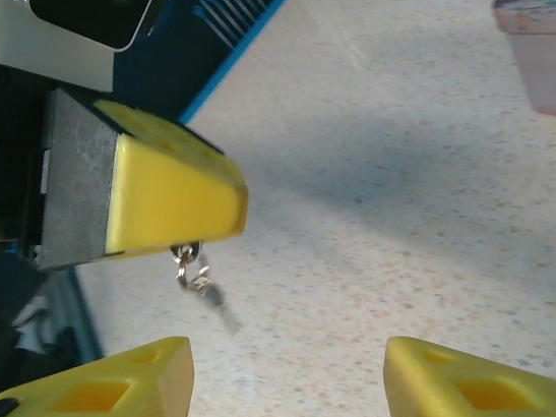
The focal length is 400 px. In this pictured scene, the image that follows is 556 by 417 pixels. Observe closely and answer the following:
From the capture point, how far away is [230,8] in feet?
2.522

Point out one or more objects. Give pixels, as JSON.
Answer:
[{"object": "key", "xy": [202, 288]}]

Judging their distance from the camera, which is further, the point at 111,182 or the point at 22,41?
the point at 22,41

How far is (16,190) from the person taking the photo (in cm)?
13.9

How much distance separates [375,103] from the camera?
0.392 m

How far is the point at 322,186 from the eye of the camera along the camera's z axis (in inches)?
14.69

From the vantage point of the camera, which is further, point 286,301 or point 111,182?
point 286,301

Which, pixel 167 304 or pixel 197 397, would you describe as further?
pixel 167 304

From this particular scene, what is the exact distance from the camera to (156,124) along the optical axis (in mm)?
142

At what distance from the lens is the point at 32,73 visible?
0.439ft

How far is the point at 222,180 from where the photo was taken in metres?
0.118

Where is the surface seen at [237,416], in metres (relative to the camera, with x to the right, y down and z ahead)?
(-0.030, 0.153, 0.291)

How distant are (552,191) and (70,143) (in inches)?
10.04

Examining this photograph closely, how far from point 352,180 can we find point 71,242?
0.873ft

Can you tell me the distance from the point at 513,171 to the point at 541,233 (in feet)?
0.165

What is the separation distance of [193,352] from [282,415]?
0.401 feet

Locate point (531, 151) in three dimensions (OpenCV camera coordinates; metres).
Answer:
(0.167, -0.038, 0.258)

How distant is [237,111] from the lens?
1.947ft
